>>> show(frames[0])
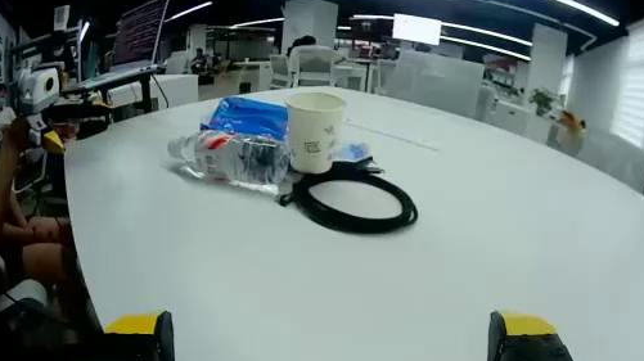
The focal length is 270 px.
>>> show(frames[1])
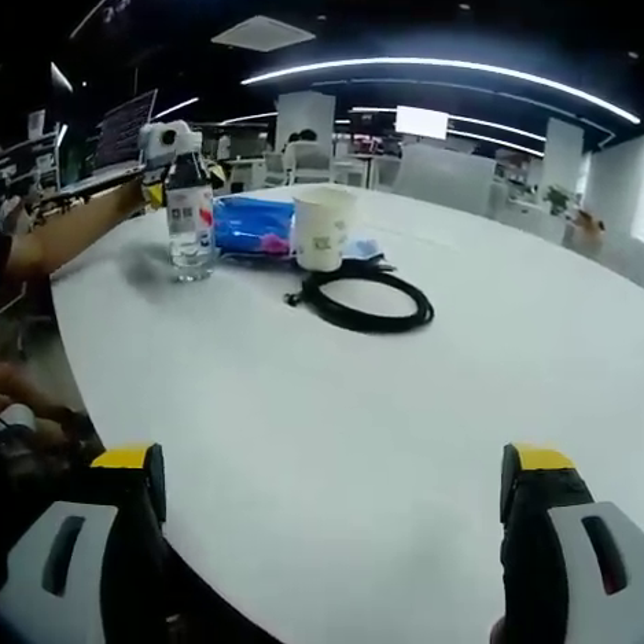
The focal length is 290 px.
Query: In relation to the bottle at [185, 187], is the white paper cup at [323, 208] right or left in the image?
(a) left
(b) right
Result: (b)
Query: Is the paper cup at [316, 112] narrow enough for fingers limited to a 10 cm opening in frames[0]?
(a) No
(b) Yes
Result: (b)
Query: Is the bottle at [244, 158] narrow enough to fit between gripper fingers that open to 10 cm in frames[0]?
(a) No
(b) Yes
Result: (b)
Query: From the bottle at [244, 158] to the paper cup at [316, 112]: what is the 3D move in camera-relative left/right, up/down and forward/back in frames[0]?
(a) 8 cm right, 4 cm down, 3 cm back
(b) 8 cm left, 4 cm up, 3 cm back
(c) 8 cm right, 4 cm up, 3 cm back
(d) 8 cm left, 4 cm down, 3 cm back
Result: (c)
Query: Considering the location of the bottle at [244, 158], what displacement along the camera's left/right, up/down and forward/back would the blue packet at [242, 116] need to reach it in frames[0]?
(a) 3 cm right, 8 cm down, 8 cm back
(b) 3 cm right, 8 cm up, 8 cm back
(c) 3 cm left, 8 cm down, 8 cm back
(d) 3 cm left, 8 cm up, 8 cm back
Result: (a)
